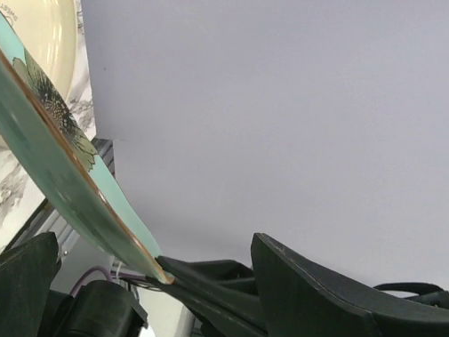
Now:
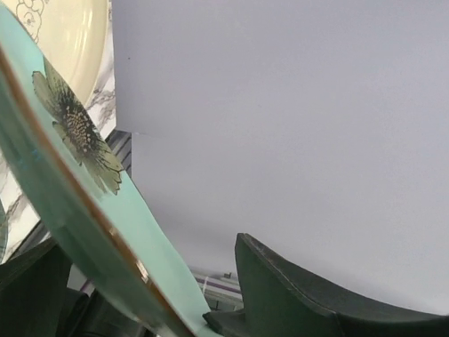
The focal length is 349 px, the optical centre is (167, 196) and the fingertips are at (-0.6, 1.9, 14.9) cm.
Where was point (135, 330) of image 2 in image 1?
[117, 326]
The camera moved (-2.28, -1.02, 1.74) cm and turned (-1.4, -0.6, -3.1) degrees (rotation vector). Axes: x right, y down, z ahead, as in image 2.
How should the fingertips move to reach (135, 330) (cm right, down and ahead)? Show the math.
Match in image 1: (117, 326)
Lens distortion: small
Corrected for the turn = (117, 326) rotated by (1.4, 0.6, 3.1) degrees = (114, 313)
Parallax in x = 114 - 135 = -21 px
Pixels from centre = 114 - 167 = -53 px
Depth = (focal length * move right - pixels from centre * move ahead) / parallax = (349 * (-2.28) - (-53) * 1.74) / (-21) = (-795.72 - (-92.22)) / (-21) = -703.5 / (-21) = 33.5 cm
Right of the camera = (x - centre x) * depth / focal length = (135 - 167) * 33.5 / 349 = -3.1 cm
Down from the camera = (y - centre y) * depth / focal length = (330 - 196) * 33.5 / 349 = 12.9 cm
From the fingertips = (right, down, depth) - fingertips = (-3.1, 12.9, 33.5) - (-0.6, 1.9, 14.9) = (-2.5, 11.0, 18.6) cm
If I closed now, would that point be between the fingertips? no
